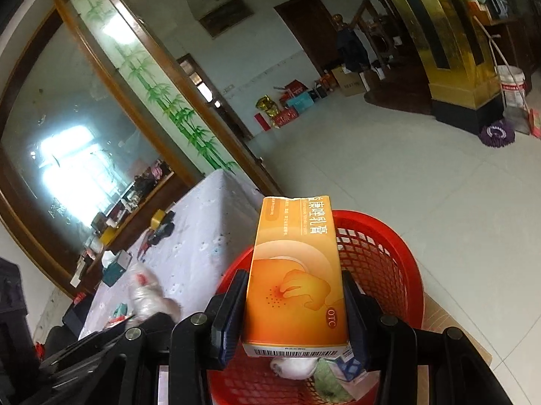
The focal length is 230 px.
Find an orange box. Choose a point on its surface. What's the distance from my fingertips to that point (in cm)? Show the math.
Where the fingertips would meet: at (293, 278), depth ≈ 12.9 cm
Orange box: at (294, 313), depth ≈ 9.5 cm
Ahead = object depth - fingertip depth = 9.5 - 12.9 = -3.4 cm
Right of the fingertips ≈ 0.0 cm
Down from the fingertips ≈ 0.7 cm
Distance = √(ahead² + right² + down²) = √((-3.4)² + 0.0² + 0.7²) = 3.5 cm
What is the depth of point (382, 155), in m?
1.664
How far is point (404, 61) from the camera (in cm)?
194.5
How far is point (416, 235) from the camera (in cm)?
104.0
